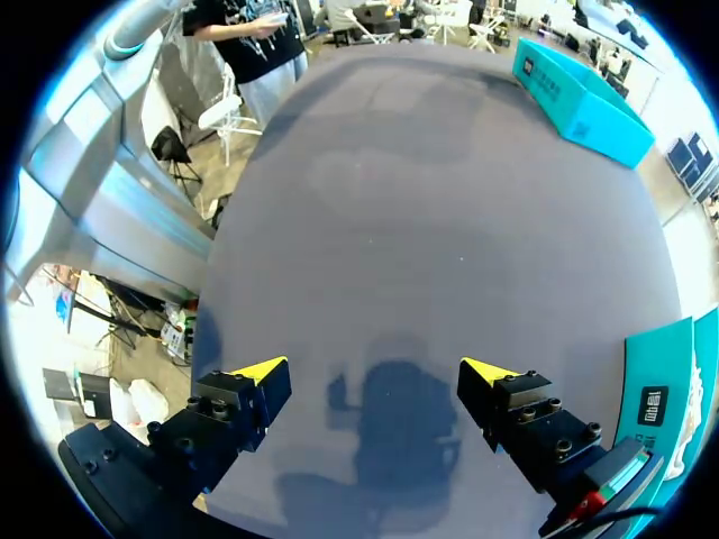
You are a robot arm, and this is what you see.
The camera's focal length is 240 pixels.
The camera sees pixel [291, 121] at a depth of 39.5 cm.
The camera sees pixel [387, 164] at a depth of 32.0 cm.
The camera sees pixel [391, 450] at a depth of 20.2 cm.
